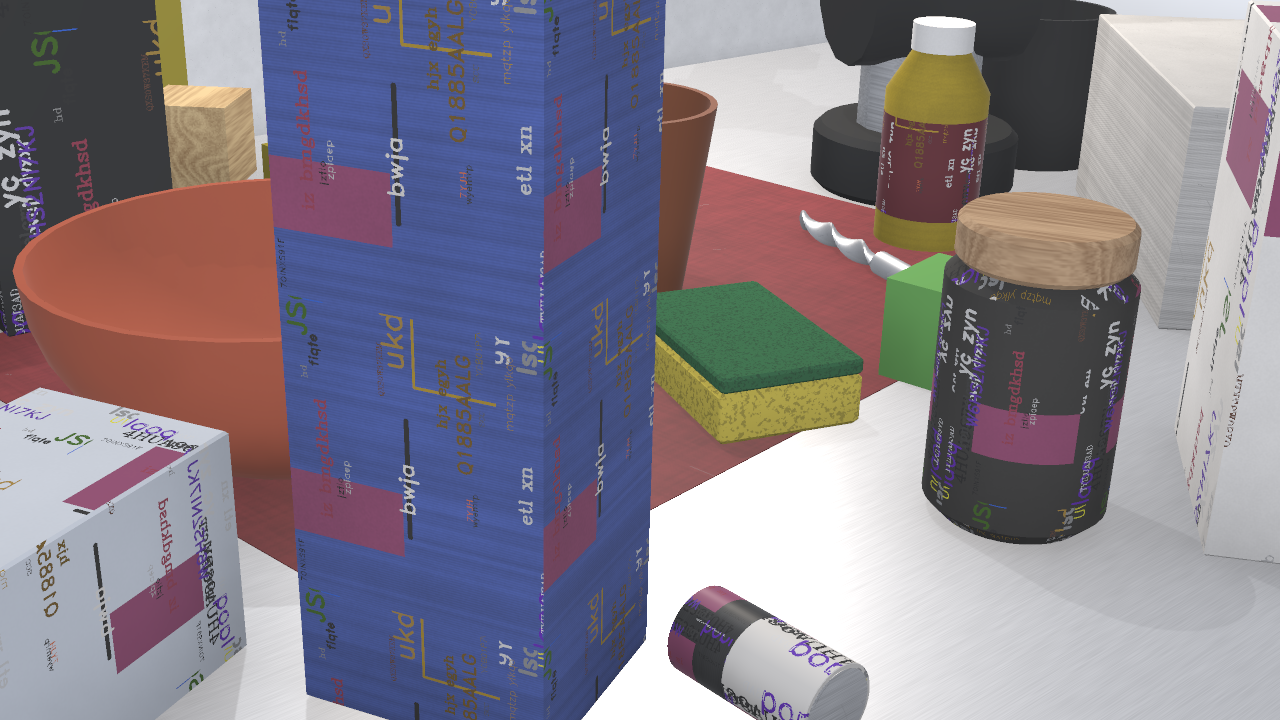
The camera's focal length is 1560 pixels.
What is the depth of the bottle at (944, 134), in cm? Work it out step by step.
Physical size ≈ 5.0 cm
Edge pixels: (882, 129), (985, 138)
Size in the image = √((985 − 882)² + (138 − 129)²) = 103 px
Depth = focal length × physical size / size in the image = 1560 × 5.0 / 103 = 75.7 cm
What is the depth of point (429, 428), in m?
0.369
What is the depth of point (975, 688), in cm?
43.0
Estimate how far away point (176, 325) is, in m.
0.596
